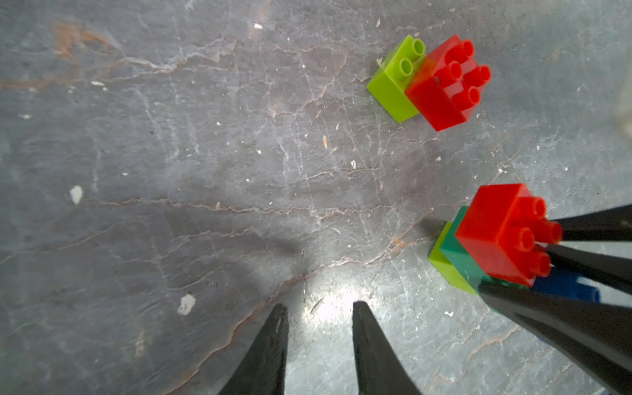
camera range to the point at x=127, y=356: 0.090 m
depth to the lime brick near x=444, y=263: 0.137 m
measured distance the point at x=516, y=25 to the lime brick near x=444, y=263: 0.227 m
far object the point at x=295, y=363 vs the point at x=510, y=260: the point at x=295, y=363
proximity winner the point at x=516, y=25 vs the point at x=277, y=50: the point at x=277, y=50
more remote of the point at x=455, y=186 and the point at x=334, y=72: the point at x=455, y=186
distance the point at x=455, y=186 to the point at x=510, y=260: 0.079 m
